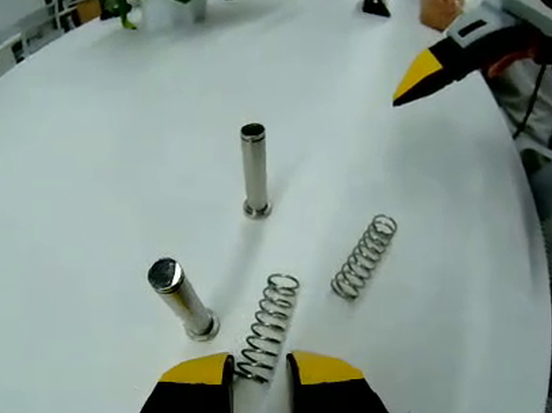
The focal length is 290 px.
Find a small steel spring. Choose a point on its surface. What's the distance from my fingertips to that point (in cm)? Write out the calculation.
Where the fingertips would meet: at (264, 356), depth ≈ 11.6 cm
Small steel spring: at (269, 325), depth ≈ 13.3 cm
Ahead = object depth - fingertip depth = 13.3 - 11.6 = 1.7 cm
Right of the fingertips ≈ 0.3 cm
Down from the fingertips ≈ -0.8 cm
Straight-line distance = √(ahead² + right² + down²) = √(1.7² + 0.3² + (-0.8)²) = 1.9 cm
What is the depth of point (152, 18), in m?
0.433
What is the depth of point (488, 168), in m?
0.196
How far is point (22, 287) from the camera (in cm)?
14.5
